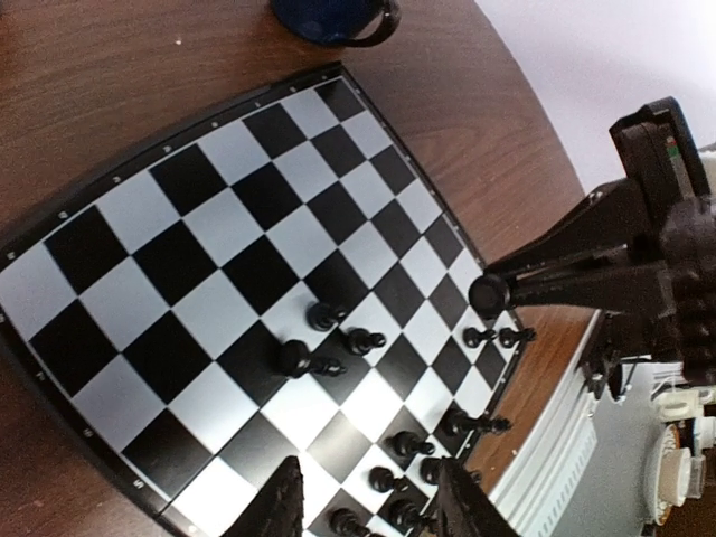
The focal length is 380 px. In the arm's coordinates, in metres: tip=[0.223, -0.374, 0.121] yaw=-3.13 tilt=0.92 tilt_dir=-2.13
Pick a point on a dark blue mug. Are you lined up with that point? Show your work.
Dark blue mug: pixel (333, 22)
Where the gripper would land if it went straight down: (259, 437)
Offset right in the image ≈ 0.012 m
Offset up in the image ≈ 0.278 m
Image right, in the arm's axes = (cos(yaw), sin(yaw)) = (cos(-3.13), sin(-3.13)) = (-1.000, -0.012)
Image up, in the arm's axes = (-sin(yaw), cos(yaw)) = (0.012, -1.000)
Move = offset right × image right + offset up × image up = 0.012 × (-1.000, -0.012) + 0.278 × (0.012, -1.000) = (-0.009, -0.278) m
New position = tip + move = (0.223, -0.374) + (-0.009, -0.278) = (0.214, -0.652) m
Length of the move = √((-0.009)² + (-0.278)²) = 0.278 m
Lined up (within 0.02 m)? 0.278 ≥ 0.02, so no
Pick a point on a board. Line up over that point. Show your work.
Board: pixel (158, 285)
Where the gripper would land if it went straight down: (259, 437)
Offset right in the image ≈ -0.055 m
Offset up in the image ≈ 0.067 m
Image right, in the arm's axes = (cos(yaw), sin(yaw)) = (cos(-3.13), sin(-3.13)) = (-1.000, -0.012)
Image up, in the arm's axes = (-sin(yaw), cos(yaw)) = (0.012, -1.000)
Move = offset right × image right + offset up × image up = -0.055 × (-1.000, -0.012) + 0.067 × (0.012, -1.000) = (0.056, -0.066) m
New position = tip + move = (0.223, -0.374) + (0.056, -0.066) = (0.279, -0.440) m
Length of the move = √(0.056² + (-0.066)²) = 0.087 m
Lined up before the move (within 0.02 m)? 0.087 ≥ 0.02, so no
